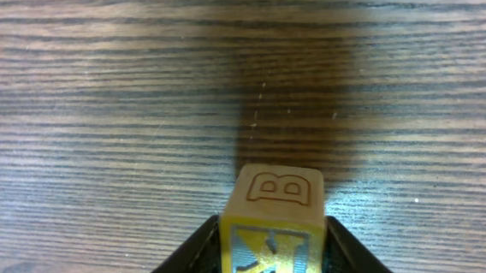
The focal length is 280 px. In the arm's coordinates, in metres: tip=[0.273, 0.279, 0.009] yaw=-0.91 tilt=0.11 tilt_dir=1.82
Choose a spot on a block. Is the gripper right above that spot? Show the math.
Block: at (272, 216)
Where the gripper would land: (270, 231)
Error right in the image ≈ 0.002 m
Error up in the image ≈ 0.015 m
Image right, in the arm's axes = (cos(yaw), sin(yaw)) = (cos(-0.91), sin(-0.91)) = (0.614, -0.790)
Image up, in the arm's axes = (-sin(yaw), cos(yaw)) = (0.790, 0.614)
Move = error right · image right + error up · image up = 0.002 · (0.614, -0.790) + 0.015 · (0.790, 0.614) = (0.013, 0.008) m
New position = tip + move = (0.273, 0.279) + (0.013, 0.008) = (0.286, 0.287) m
Distance to move = √(0.013² + 0.008²) = 0.015 m
Lined up (within 0.02 m)? 0.015 < 0.02, so yes
